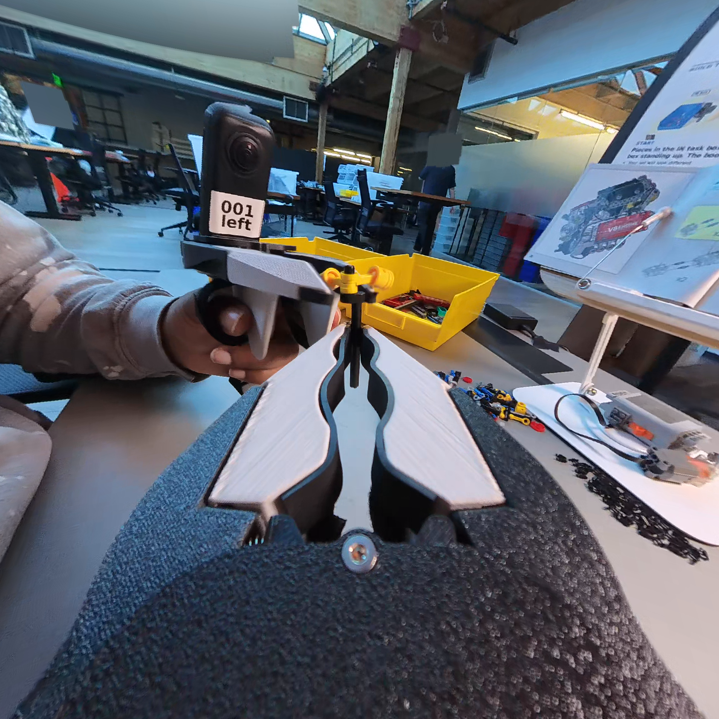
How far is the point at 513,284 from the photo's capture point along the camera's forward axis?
447.4 cm

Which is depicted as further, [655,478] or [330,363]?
[655,478]

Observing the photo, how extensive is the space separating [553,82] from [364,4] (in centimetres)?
265.3

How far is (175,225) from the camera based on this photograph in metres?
3.862

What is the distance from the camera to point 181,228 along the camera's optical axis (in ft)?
13.764

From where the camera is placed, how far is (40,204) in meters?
3.769

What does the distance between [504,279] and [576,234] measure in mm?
4972

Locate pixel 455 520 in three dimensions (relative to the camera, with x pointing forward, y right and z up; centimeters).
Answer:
(6.1, 1.9, -3.3)

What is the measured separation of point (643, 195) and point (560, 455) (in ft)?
0.941

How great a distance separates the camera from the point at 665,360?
1.606m

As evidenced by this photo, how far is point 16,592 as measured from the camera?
0.543 feet

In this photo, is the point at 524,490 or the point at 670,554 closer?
the point at 524,490

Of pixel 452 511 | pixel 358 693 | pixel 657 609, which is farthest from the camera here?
pixel 657 609

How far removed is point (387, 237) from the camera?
3.757 m

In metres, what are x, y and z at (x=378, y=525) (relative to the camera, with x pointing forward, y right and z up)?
(0.227, 0.014, -0.124)

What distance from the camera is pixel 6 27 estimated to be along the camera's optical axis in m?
4.159

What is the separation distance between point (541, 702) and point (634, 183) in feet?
1.510

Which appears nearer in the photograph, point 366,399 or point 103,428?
point 103,428

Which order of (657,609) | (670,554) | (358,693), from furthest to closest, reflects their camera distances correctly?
(670,554) → (657,609) → (358,693)

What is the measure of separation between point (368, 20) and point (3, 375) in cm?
593.4

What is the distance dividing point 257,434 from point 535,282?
5.353m

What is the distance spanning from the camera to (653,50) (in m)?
2.898

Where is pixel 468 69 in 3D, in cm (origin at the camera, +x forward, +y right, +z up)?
(485.3, 174.3, 464.4)
